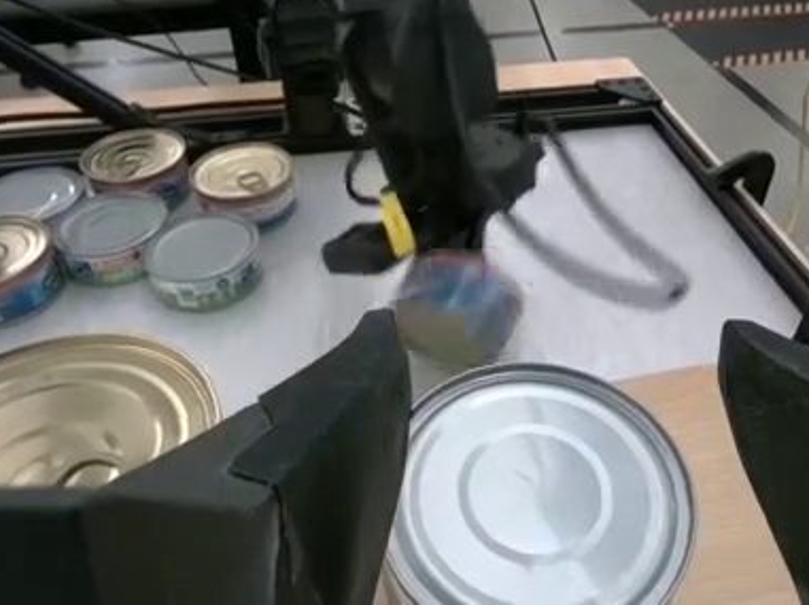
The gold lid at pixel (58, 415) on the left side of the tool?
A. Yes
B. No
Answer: A
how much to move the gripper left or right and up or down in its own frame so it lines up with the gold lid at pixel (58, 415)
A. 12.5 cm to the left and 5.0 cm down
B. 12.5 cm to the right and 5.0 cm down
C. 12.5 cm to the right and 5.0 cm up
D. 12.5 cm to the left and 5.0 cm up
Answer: A
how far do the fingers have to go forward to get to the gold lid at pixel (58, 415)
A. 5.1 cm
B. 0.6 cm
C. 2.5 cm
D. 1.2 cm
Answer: A
